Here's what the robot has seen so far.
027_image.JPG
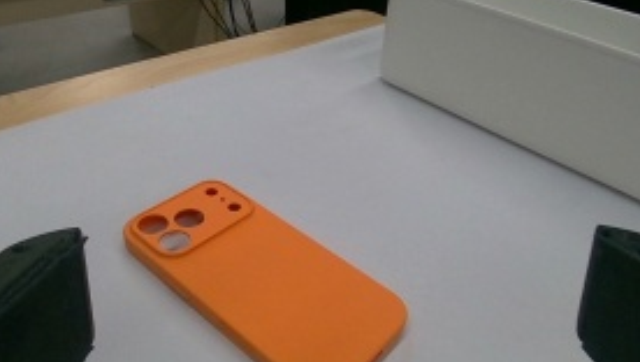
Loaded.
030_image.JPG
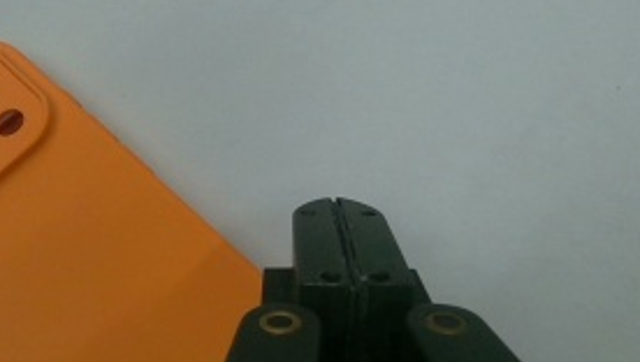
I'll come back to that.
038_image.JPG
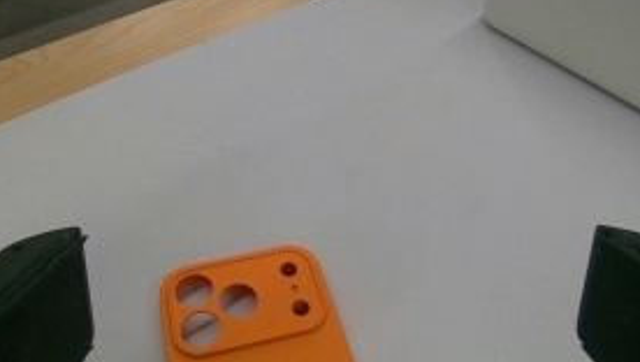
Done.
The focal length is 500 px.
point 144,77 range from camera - 12.9 inches.
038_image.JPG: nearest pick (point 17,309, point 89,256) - Point 17,309.
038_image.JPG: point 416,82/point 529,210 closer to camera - Point 529,210.
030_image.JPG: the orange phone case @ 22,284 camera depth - 4.1 inches.
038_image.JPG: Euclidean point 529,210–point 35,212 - 10.3 inches.
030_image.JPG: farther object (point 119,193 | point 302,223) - Point 119,193.
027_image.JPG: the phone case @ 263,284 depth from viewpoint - 9.7 inches.
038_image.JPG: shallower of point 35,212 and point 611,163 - Point 35,212.
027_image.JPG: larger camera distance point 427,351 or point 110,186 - Point 110,186.
